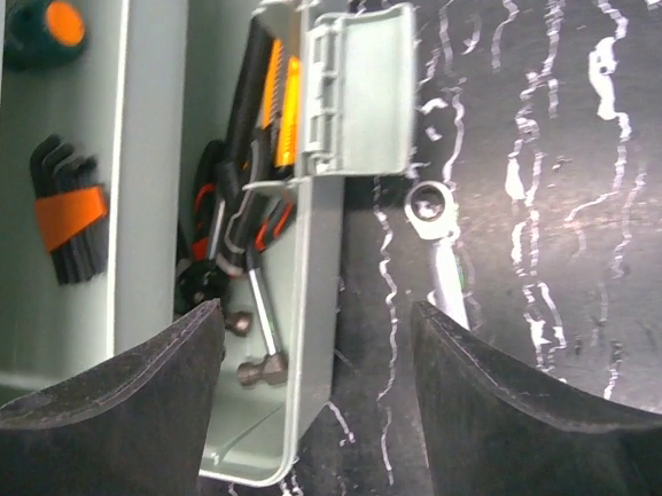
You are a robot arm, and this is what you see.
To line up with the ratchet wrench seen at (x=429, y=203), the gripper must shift right.
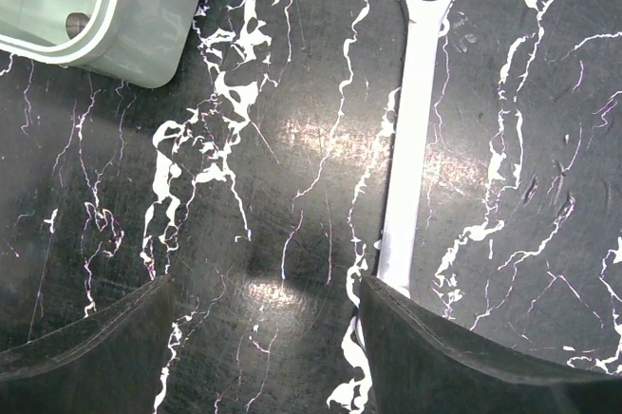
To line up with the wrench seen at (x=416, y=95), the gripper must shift right.
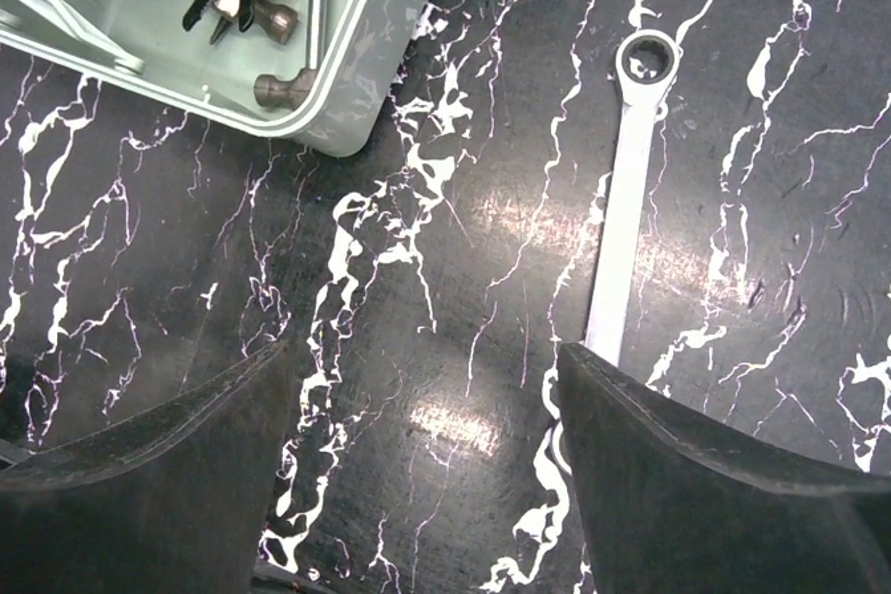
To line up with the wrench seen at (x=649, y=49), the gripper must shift right.
